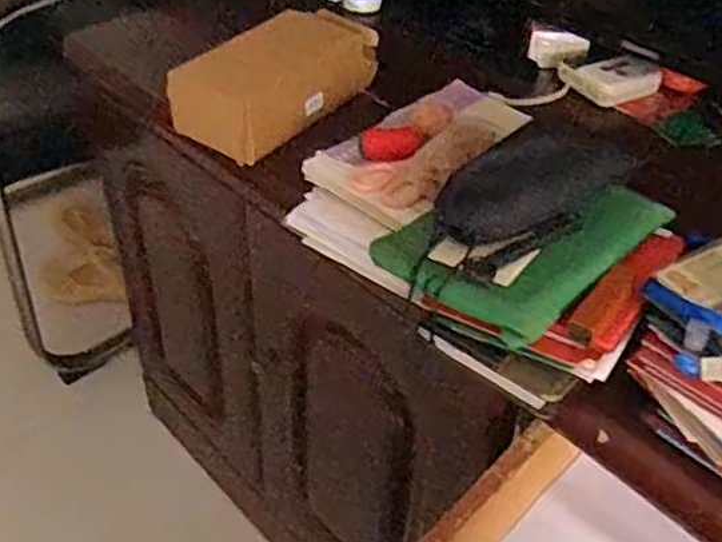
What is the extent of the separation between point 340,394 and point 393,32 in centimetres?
46.1

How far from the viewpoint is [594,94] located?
0.787 m

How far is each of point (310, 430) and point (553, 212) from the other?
448mm

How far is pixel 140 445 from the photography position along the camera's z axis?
4.653 ft

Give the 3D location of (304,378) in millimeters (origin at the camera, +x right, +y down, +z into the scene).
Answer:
(-60, 114, 820)

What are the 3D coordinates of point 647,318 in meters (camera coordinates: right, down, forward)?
(0.178, 0.029, 0.477)

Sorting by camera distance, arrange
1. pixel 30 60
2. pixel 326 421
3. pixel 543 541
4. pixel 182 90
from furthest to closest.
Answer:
pixel 30 60 → pixel 326 421 → pixel 182 90 → pixel 543 541

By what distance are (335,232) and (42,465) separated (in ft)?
3.287

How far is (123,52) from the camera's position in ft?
3.753

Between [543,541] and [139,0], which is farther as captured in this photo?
[139,0]

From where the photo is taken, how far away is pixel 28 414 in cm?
134.9

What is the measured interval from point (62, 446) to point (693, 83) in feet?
3.835

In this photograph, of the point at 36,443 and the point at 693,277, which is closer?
the point at 693,277

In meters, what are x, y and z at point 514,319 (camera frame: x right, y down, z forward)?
(0.093, 0.029, 0.465)

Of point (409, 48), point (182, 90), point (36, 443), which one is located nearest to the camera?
point (182, 90)

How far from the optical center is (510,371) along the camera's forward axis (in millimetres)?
480

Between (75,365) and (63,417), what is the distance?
0.098m

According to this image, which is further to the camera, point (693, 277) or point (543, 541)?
point (543, 541)

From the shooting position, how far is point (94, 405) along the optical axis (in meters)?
1.384

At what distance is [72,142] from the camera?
46.87 inches

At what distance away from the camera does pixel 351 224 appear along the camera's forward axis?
611 mm

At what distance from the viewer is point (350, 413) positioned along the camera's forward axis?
2.588ft

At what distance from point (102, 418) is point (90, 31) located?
68.2 cm
